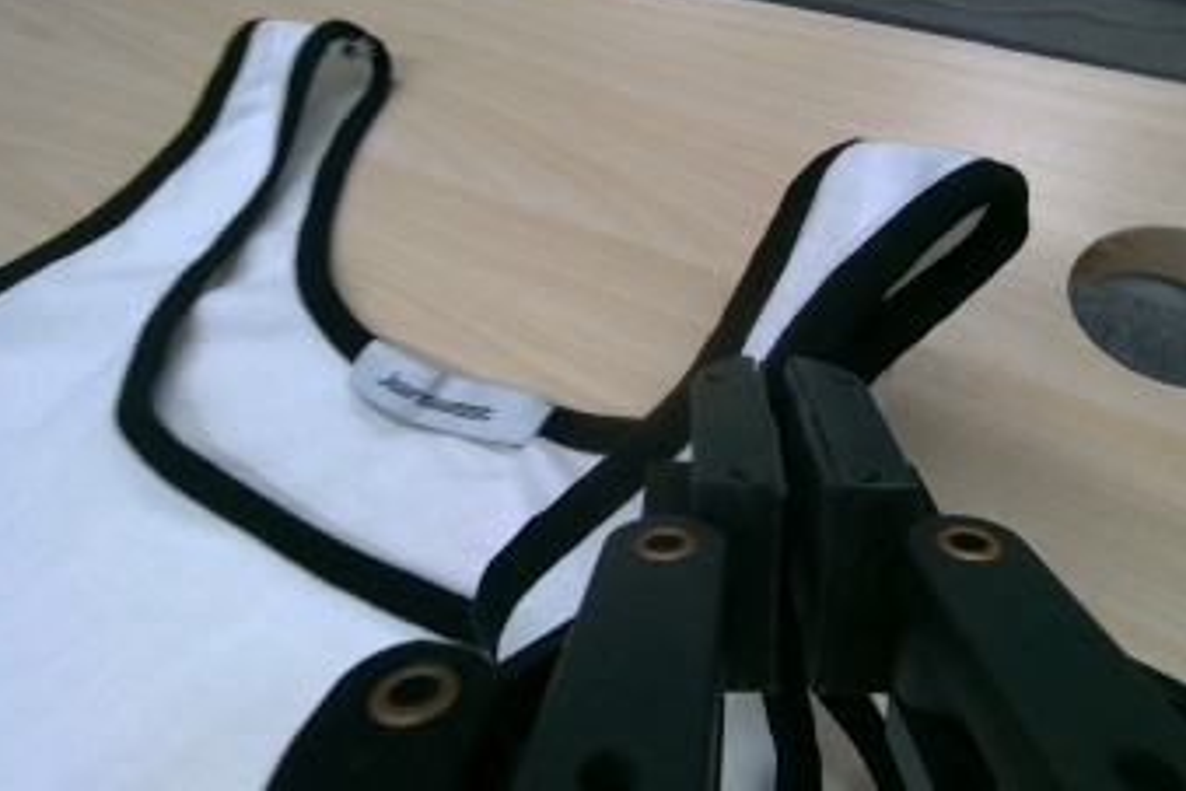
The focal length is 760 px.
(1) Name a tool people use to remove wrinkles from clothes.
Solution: A clothes iron.
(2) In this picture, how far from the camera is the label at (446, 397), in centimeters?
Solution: The camera depth at the label at (446, 397) is 18.7 centimeters.
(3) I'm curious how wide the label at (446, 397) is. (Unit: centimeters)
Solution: Edge to edge, the label at (446, 397) spans 1.5 centimeters.
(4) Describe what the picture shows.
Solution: A black gripper is over a white sleeveless garment with black trim, which lies on a light wood-grain table.
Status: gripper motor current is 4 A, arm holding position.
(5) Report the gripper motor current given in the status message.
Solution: The gripper motor current is 4 A.
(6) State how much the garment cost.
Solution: I can't tell the garment's price from the photo.
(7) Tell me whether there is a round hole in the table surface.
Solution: Yes, there is a rounded hole in the table at the right edge of the photo.
